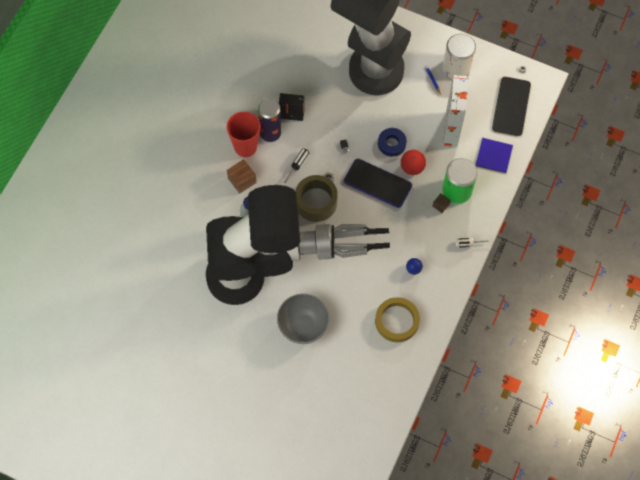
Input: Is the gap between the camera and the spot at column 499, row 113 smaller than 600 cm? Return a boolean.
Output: True
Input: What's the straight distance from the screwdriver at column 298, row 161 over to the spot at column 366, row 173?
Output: Looks like 17 cm.
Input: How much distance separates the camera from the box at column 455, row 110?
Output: Close to 289 cm.
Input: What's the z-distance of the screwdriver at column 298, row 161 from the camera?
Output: Roughly 302 cm.
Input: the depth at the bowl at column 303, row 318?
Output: About 288 cm from the camera.
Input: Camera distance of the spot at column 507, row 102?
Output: Somewhere near 310 cm.
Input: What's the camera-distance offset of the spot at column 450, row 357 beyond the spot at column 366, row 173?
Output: Looks like 76 cm.
